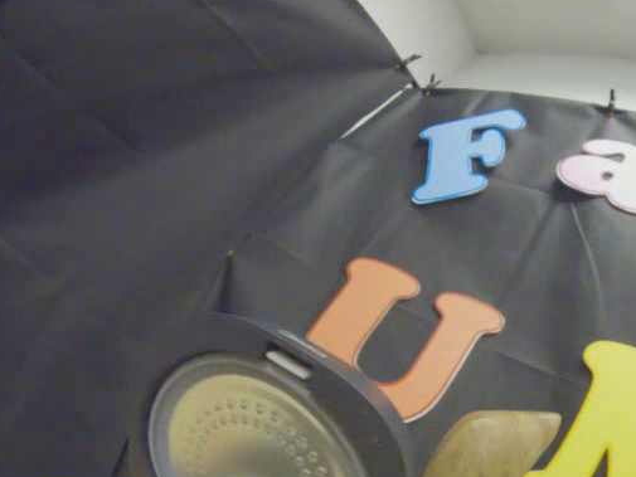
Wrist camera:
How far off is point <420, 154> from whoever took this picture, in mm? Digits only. 1041
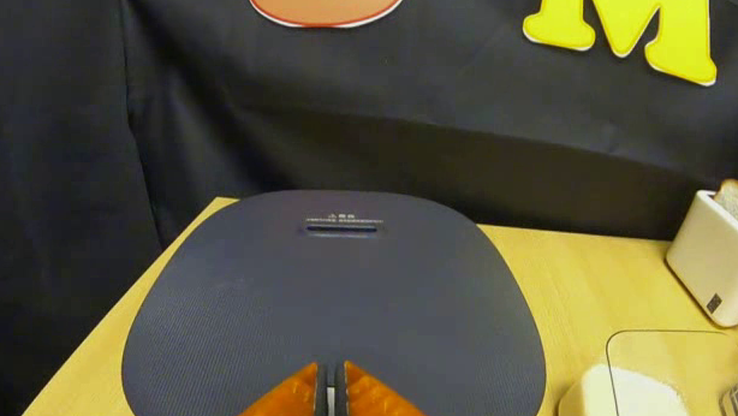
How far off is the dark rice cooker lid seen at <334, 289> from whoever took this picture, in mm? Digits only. 194
